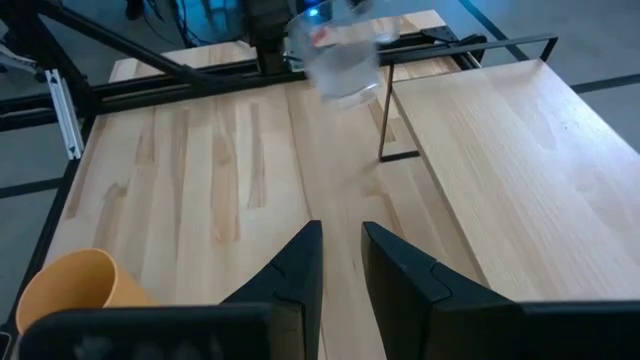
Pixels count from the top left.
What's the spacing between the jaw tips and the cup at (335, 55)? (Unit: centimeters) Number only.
24.1

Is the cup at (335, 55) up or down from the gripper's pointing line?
up

